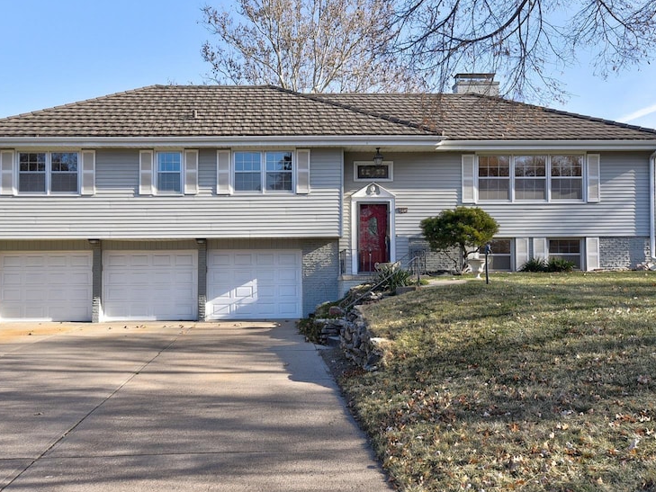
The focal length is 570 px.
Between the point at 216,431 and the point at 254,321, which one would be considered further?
the point at 254,321

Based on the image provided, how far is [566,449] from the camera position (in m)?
4.41

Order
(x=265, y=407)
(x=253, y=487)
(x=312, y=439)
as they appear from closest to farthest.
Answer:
(x=253, y=487), (x=312, y=439), (x=265, y=407)

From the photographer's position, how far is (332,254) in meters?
16.3

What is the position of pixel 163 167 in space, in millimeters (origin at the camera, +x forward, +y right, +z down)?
(15800, -4640, -2204)

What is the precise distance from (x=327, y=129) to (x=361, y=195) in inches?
88.2

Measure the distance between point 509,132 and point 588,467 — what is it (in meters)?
14.2

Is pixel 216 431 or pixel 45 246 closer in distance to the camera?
pixel 216 431

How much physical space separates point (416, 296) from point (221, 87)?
10907 millimetres

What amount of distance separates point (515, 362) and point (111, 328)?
1096cm

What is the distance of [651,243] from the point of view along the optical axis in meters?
17.5

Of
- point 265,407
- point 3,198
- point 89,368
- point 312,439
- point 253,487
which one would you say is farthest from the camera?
point 3,198

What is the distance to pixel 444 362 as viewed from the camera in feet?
23.6

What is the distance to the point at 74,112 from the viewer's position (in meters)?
16.3

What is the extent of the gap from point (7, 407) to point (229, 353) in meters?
4.18

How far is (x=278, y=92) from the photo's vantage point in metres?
18.5

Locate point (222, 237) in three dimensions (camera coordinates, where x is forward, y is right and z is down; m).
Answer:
(15.70, -2.94, -0.25)

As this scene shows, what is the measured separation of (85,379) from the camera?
8.06 m

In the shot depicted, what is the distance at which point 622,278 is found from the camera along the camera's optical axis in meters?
13.3

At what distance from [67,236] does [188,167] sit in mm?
3804

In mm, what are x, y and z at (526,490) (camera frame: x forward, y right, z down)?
(3875, 1338, 1650)

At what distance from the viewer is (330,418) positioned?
6.19m

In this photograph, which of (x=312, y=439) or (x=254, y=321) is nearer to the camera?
(x=312, y=439)
